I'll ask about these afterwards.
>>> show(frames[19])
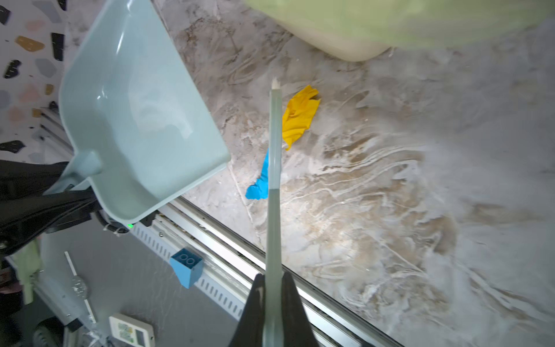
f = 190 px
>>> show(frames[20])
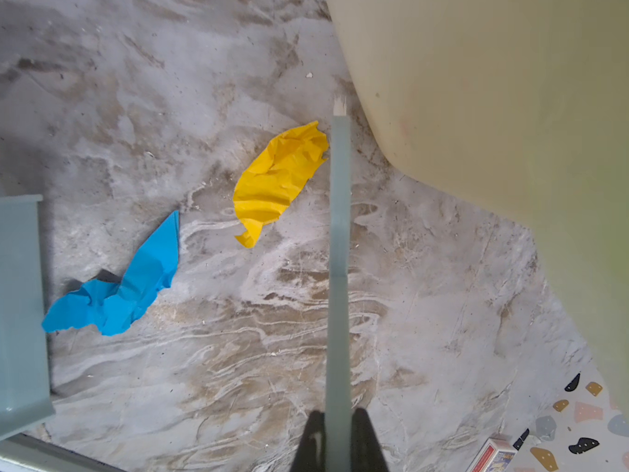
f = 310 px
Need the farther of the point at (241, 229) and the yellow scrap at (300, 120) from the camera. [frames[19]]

the point at (241, 229)

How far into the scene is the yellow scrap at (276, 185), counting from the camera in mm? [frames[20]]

approx. 198 millimetres

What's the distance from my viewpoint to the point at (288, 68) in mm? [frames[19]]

approx. 266 millimetres

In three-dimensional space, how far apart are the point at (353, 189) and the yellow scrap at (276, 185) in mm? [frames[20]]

approx. 60 millimetres

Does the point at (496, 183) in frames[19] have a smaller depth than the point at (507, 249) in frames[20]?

yes

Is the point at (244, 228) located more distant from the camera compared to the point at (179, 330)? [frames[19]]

no

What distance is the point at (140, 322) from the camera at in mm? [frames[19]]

approx. 446 millimetres

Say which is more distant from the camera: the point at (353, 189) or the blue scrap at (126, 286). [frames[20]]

the point at (353, 189)

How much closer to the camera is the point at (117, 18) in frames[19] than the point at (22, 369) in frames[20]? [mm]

50 millimetres

